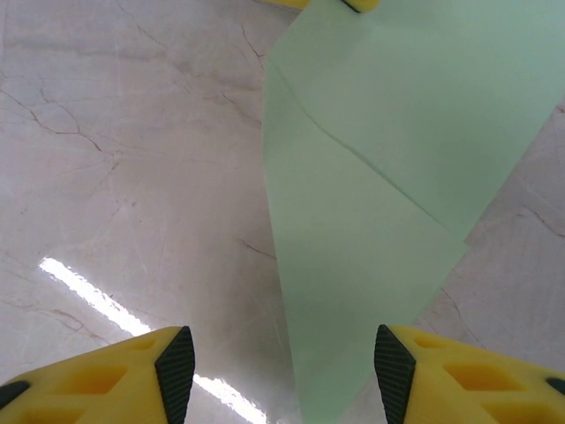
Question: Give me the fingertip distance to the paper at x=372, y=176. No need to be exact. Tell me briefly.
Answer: 8 cm, roughly.

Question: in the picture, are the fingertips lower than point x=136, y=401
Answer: No.

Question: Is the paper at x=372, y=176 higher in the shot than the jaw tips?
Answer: Yes.

